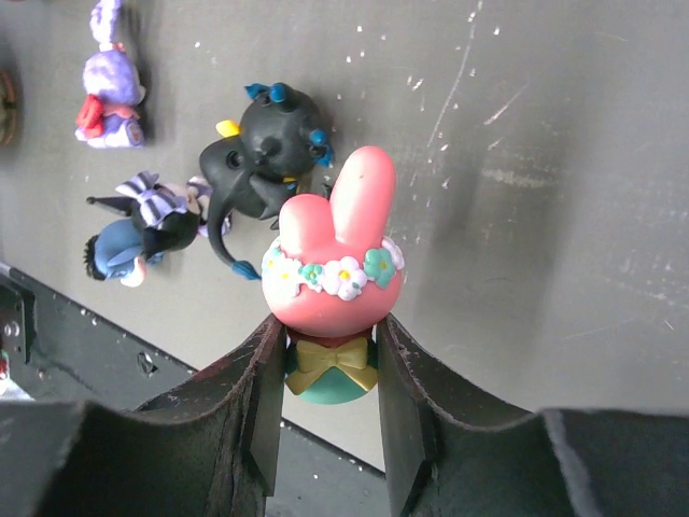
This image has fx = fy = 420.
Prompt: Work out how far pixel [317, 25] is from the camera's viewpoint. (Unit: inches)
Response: 7.4in, roughly.

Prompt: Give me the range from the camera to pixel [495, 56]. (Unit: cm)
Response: Its depth is about 15.3cm.

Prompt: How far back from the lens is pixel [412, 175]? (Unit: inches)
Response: It's about 6.9in away.

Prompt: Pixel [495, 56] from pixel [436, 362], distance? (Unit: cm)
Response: That's roughly 11.8cm.

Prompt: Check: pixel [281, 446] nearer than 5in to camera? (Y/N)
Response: N

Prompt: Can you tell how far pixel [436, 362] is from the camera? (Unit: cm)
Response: 9.8cm.

